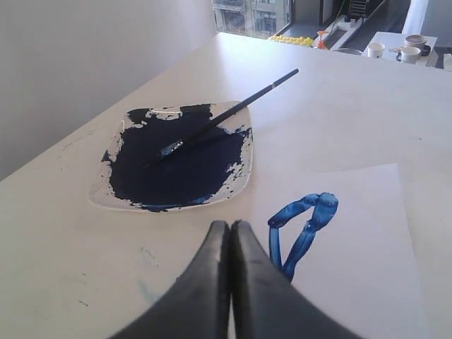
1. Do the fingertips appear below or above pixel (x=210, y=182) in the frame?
Below.
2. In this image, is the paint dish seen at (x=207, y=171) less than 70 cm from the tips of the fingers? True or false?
True.
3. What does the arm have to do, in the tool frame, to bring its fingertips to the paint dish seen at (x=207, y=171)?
Left by 2.7 cm / down by 13.1 cm / forward by 36.8 cm.
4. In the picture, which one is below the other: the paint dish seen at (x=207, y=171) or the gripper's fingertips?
The gripper's fingertips.
